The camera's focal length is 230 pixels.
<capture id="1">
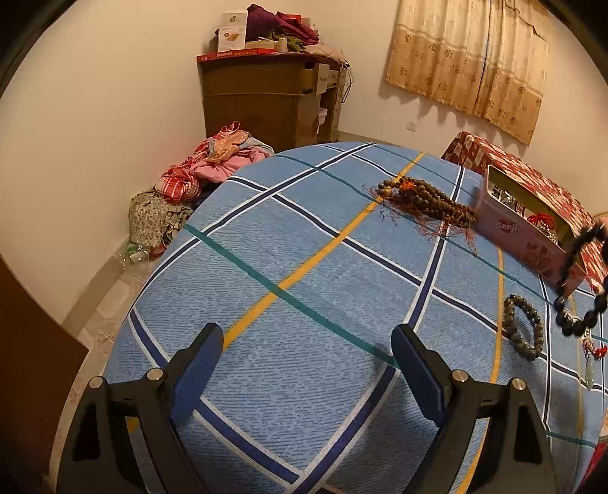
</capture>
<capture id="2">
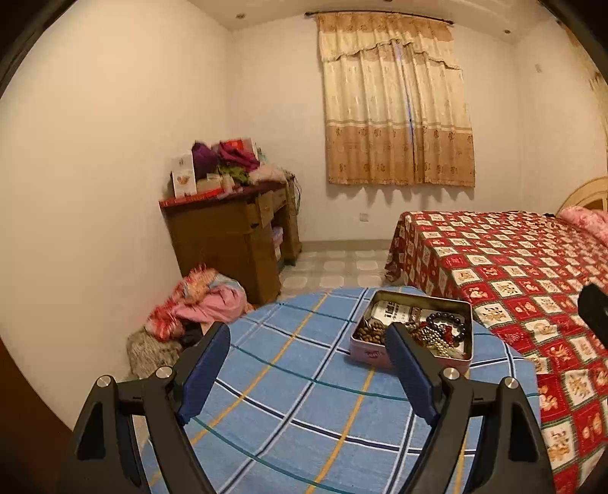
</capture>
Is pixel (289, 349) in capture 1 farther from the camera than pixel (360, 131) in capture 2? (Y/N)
N
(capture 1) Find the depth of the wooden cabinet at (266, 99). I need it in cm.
Around 91.5cm
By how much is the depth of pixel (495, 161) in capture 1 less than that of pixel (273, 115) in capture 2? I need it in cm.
134.9cm
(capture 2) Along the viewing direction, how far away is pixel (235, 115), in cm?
Around 198.2cm
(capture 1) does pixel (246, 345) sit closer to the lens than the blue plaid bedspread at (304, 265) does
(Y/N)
Y
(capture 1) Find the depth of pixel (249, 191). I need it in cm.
Around 21.1cm
